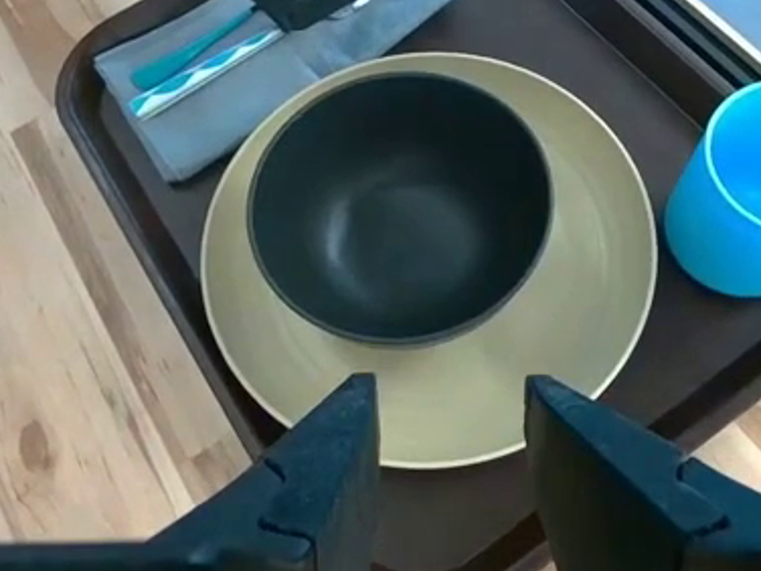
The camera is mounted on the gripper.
sideways + vertical offset from gripper axis to the tray at (545, 15)
(in m) Use signs: + is right and down. Answer: (0.089, -0.074)
What depth would a depth sensor at the camera report for the tray at (545, 15)? (in m) Answer: 0.457
how far do the fingers have to go forward to get to the blue-and-white handle at (168, 94)
(in m) Answer: 0.363
How big is the sideways gap from the hand to the blue-and-white handle at (168, 94), and which way? (in m) Use signs: + is right. Answer: -0.167
How far are you from the bowl at (401, 187)? Measure from the fingertips. (in m) Answer: 0.283
How far should the end effector advance along its axis to be level with the grey napkin at (209, 122)? (in m) Answer: 0.351
Does the grey napkin at (209, 122) lie left or right of the jaws? Answer: left
